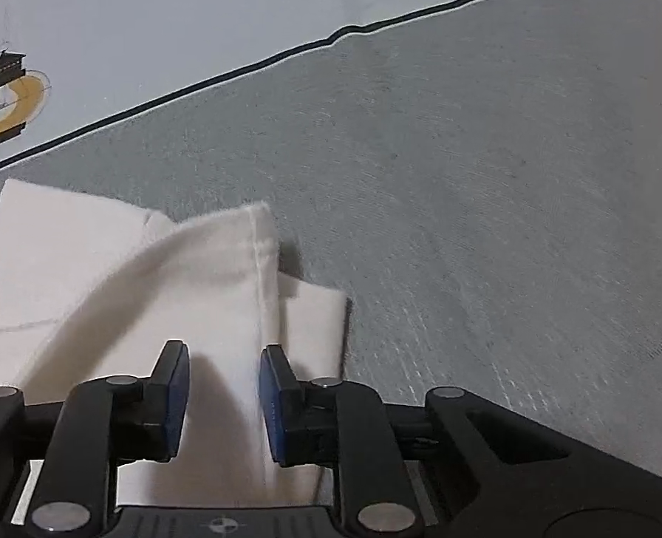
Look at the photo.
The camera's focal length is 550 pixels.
What's the distance to the sheet seen at column 562, row 190 from the camera position in mm? Roughly is fine.
223mm

What is the distance between the camera and the spot at column 284, row 225 in mm? Roughly is fine.
224mm

Depth reading at the spot at column 327, row 287 in mm? Roughly is fine.
213mm

depth of the spot at column 60, row 66
Give it in mm. Roughly is fine.
274mm

Check whether the spot at column 574, row 374 lies at a greater depth than the spot at column 646, row 182. Answer yes or no.
no

